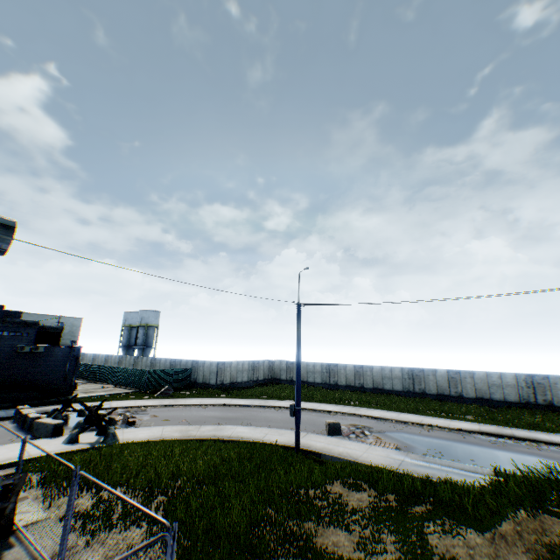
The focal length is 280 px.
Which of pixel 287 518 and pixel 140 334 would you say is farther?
pixel 140 334

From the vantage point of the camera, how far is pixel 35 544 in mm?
6992

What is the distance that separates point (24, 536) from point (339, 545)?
8.46 meters

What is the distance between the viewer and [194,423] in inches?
794

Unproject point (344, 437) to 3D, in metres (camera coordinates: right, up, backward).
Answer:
(4.05, -9.94, -17.62)

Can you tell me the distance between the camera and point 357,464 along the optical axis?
12852 mm

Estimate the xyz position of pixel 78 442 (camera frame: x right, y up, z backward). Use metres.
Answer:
(-10.70, -8.61, -14.85)

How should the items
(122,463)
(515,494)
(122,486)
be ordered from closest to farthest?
(515,494) → (122,486) → (122,463)

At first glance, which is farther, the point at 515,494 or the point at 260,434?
the point at 260,434

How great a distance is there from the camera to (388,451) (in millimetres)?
14906

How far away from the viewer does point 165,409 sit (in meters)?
24.1

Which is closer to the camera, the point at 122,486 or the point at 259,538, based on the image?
the point at 259,538

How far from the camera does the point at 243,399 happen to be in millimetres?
29031

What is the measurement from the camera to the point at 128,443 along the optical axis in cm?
1477

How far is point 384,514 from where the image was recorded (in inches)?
330

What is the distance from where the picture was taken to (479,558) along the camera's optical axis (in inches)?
255

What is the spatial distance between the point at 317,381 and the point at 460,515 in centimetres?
3408

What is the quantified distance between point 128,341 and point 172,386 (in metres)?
31.2

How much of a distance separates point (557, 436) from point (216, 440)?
73.2 feet

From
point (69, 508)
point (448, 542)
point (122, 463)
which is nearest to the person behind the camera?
point (69, 508)

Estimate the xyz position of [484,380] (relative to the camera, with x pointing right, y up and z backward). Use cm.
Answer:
(2202, -1080, -3017)

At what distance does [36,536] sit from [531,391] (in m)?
37.8

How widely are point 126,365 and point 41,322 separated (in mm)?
16925
